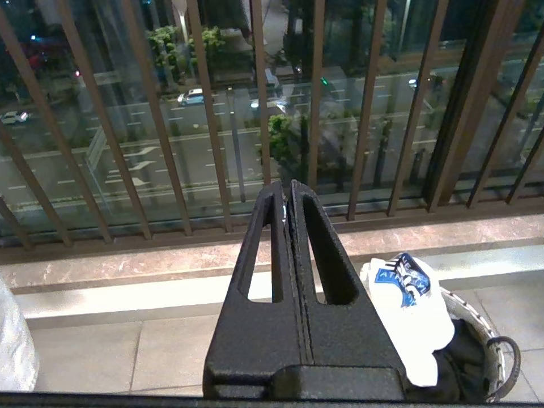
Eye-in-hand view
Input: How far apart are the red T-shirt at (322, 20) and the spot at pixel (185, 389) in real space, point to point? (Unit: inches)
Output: I'd need a view that shows the red T-shirt, and this one doesn't.
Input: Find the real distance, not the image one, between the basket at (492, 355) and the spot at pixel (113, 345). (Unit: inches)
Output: 45.4 inches
